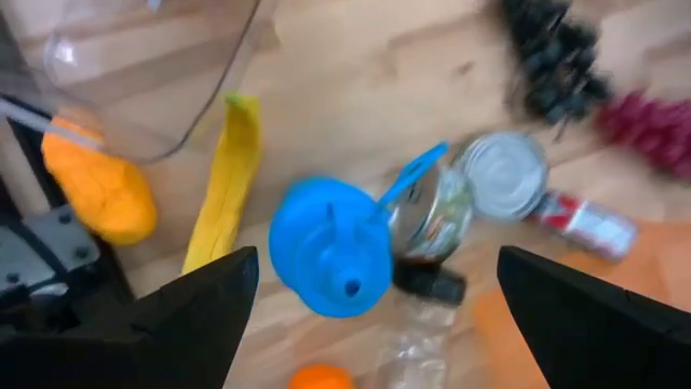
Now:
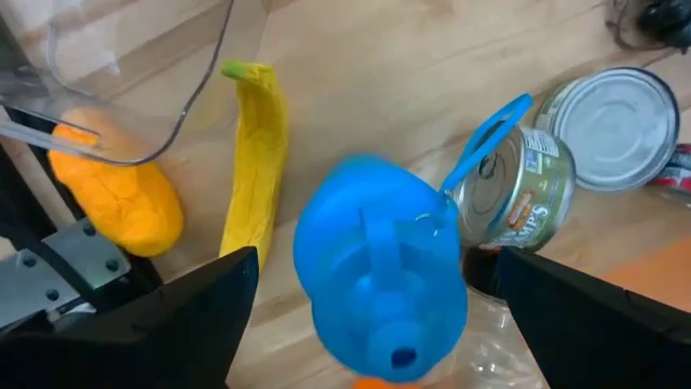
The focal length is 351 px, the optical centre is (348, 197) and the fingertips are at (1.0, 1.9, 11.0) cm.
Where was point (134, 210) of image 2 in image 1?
[118, 202]
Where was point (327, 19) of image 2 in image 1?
[302, 66]
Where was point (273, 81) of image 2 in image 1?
[257, 110]
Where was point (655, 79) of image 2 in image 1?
[532, 144]
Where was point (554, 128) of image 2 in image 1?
[464, 170]
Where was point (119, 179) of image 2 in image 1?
[108, 174]
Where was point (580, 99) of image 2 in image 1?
[483, 152]
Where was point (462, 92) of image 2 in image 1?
[400, 135]
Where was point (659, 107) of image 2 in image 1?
[534, 164]
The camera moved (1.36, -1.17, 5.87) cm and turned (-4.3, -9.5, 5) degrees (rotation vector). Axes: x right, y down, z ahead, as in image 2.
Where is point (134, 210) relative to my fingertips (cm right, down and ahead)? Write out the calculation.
Match in image 1: (118, 202)
Lens distortion: small
Without the rotation = (118, 202) rotated by (4.3, 9.5, -5) degrees = (194, 192)
Disparity in x = 194 − 134 = 60 px
Pixels from centre = 194 − 348 = -154 px
Depth = (focal length × move right − pixels from centre × move ahead) ÷ disparity = (351 × 1.36 − (-154) × 5.87) ÷ 60 = (477.36 − (-903.98)) ÷ 60 = 1381.34 ÷ 60 = 23.0 cm
Right of the camera ≈ -14.2 cm
Down from the camera ≈ 0.8 cm
From the fingertips = (right, down, depth) − fingertips = (-14.2, 0.8, 23.0) − (1.0, 1.9, 11.0) = (-15.2, -1.1, 12.0) cm
Between the fingers? no
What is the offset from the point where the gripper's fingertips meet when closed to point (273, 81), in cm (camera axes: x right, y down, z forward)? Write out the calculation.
Match in image 1: (257, 110)
Lens distortion: small
Without the rotation = (257, 110) rotated by (4.3, 9.5, -5) degrees = (308, 90)
Disparity in x = 308 − 273 = 35 px
Pixels from centre = 308 − 348 = -40 px
Depth = (focal length × move right − pixels from centre × move ahead) ÷ disparity = (351 × 1.36 − (-40) × 5.87) ÷ 35 = (477.36 − (-234.8)) ÷ 35 = 712.16 ÷ 35 = 20.3 cm
Right of the camera = (x − centre x) × depth ÷ focal length = (273 − 348) × 20.3 ÷ 351 = -4.3 cm
Down from the camera = (y − centre y) × depth ÷ focal length = (81 − 197) × 20.3 ÷ 351 = -6.7 cm
From the fingertips = (right, down, depth) − fingertips = (-4.3, -6.7, 20.3) − (1.0, 1.9, 11.0) = (-5.3, -8.6, 9.3) cm
Between the fingers? no
